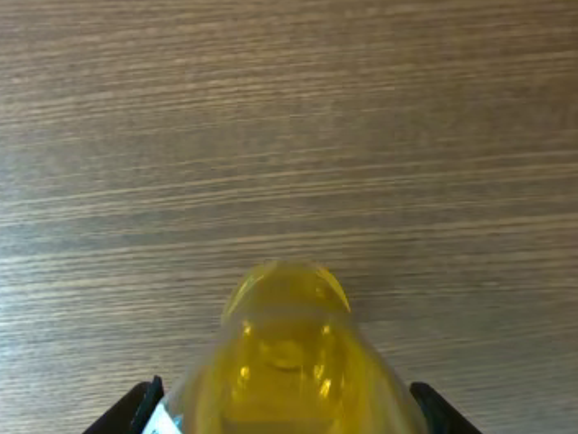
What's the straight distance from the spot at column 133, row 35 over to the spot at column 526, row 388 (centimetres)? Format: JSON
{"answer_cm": 23.2}
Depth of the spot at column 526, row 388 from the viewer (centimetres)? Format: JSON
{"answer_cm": 22.9}
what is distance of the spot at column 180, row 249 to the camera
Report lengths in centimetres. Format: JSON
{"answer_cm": 23.0}
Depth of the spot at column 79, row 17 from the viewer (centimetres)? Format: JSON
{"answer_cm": 23.7}
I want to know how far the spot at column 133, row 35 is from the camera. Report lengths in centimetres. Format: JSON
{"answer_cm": 23.7}
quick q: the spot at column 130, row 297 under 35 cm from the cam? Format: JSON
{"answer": true}
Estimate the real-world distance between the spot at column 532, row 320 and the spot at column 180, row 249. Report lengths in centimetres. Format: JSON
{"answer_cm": 15.6}
